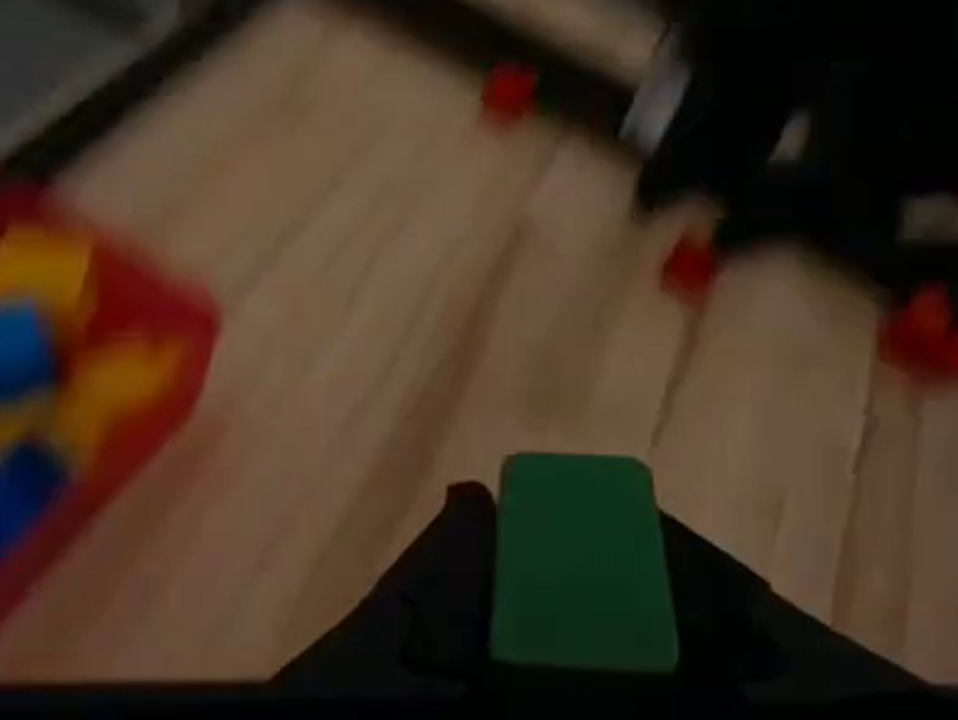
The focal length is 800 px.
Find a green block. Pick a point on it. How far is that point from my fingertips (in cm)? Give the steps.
Where the fingertips would meet: at (555, 531), depth ~ 11.0 cm
Green block: at (583, 593), depth ~ 7.2 cm
Forward = object depth - fingertip depth = 7.2 - 11.0 = -3.8 cm
Right of the fingertips ~ -0.1 cm
Down from the fingertips ~ -0.1 cm
Total distance = sqrt(forward**2 + right**2 + down**2) = sqrt((-3.8)**2 + (-0.1)**2 + (-0.1)**2) = 3.8 cm
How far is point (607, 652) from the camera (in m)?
0.066
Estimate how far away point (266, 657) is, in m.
0.363
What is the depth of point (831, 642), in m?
0.065
